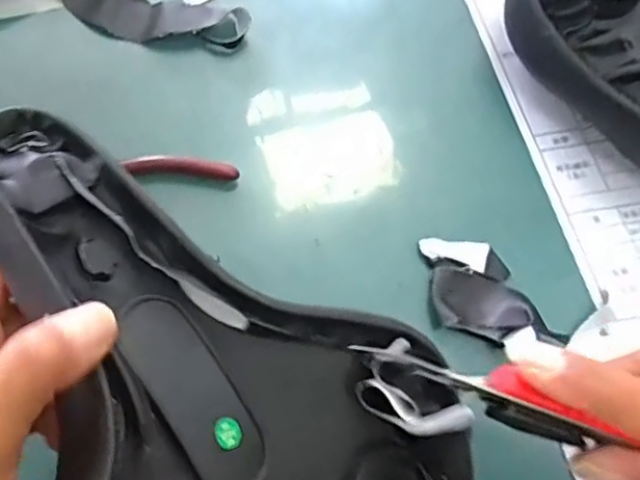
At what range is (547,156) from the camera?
0.405m

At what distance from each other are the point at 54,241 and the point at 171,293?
4.7 centimetres

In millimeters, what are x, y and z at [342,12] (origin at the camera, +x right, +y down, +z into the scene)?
(11, -148, 426)

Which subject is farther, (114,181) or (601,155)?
(601,155)

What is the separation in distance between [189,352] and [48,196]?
0.075m

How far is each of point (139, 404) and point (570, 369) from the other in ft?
0.436

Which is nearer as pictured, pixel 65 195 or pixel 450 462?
pixel 65 195

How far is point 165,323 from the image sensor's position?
0.738 feet

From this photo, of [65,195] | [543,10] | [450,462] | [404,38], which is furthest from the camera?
[404,38]

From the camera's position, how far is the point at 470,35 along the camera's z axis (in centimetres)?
43.5

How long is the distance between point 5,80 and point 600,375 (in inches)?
13.68

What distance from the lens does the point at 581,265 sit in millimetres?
383

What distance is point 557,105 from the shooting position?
414 mm

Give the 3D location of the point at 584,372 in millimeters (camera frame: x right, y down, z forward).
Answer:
(76, 40, 217)

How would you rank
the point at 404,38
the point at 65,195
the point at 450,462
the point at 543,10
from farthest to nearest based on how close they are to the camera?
the point at 404,38 → the point at 543,10 → the point at 450,462 → the point at 65,195

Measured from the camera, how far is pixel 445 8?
1.440ft

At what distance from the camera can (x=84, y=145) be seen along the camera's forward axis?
8.98 inches

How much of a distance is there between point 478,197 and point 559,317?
0.075 metres

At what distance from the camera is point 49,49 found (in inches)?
15.14

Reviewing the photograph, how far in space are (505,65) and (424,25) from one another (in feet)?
0.180

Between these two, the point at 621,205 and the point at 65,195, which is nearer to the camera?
the point at 65,195

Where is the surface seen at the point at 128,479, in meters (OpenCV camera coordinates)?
(-0.060, 0.074, 0.192)

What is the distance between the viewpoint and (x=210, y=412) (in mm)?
224
